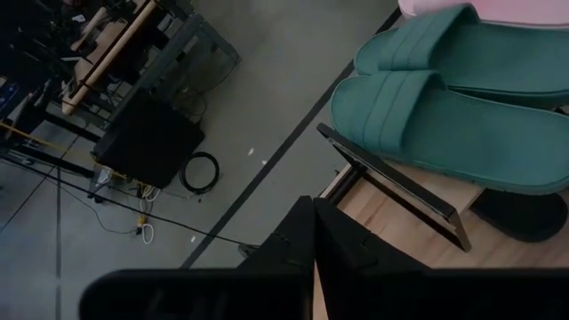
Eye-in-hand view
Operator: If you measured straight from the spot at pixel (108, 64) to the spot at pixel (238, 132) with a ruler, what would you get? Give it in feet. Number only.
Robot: 3.3
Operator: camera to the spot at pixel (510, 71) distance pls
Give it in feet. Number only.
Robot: 1.0
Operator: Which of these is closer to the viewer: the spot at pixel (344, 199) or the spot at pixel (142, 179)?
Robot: spot at pixel (344, 199)
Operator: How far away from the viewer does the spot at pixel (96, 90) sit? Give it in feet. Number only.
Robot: 6.8
